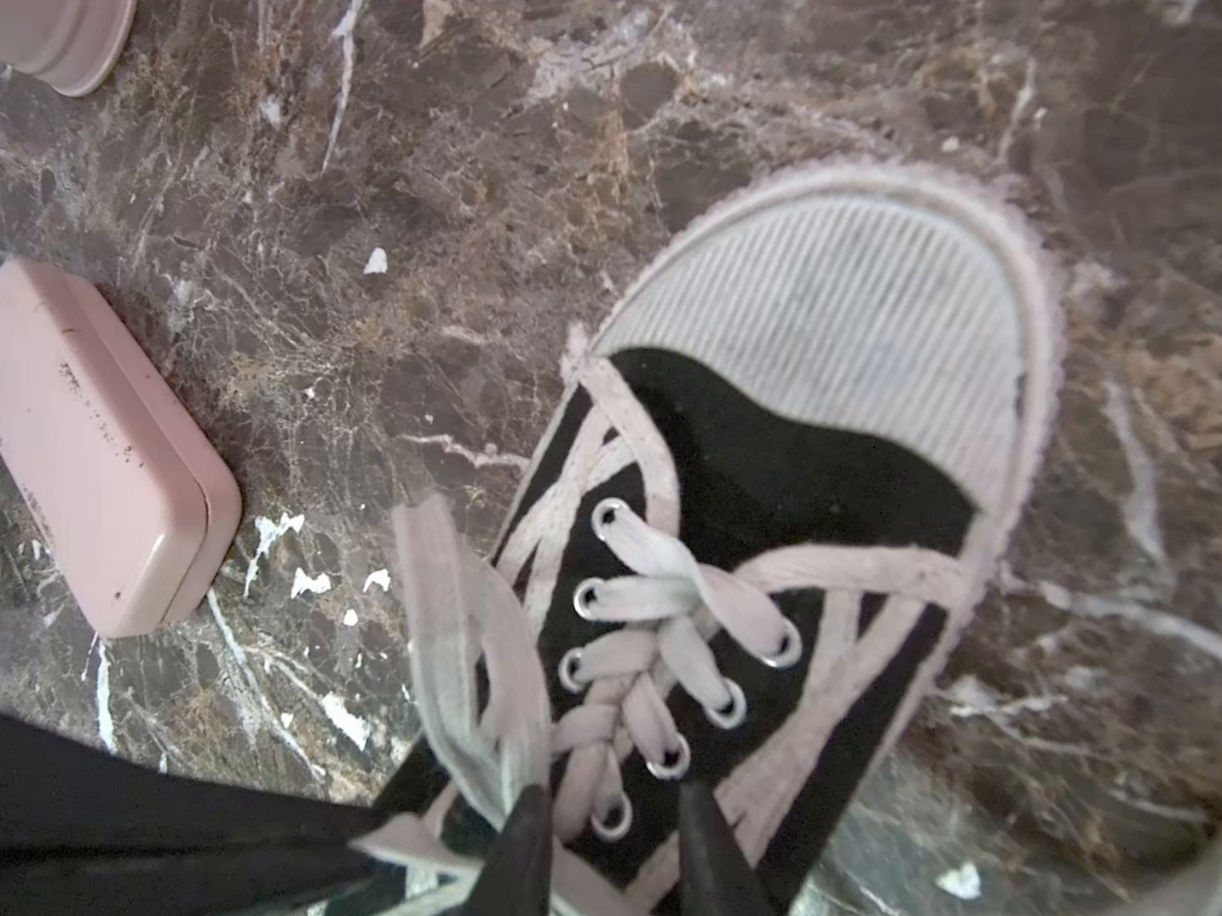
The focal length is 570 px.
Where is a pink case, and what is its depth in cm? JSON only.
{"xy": [122, 476], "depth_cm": 20.9}
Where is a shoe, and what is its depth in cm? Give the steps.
Pixel: (713, 614)
Opposite edges: (513, 507), (886, 748)
Apparent size = √((886 - 513)² + (748 - 507)²) = 444 px
True size ≈ 8.3 cm
Depth = focal length × true size / apparent size = 570 × 8.3 / 444 = 10.7 cm
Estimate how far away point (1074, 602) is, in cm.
11.7
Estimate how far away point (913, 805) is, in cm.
12.9
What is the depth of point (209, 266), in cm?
23.5
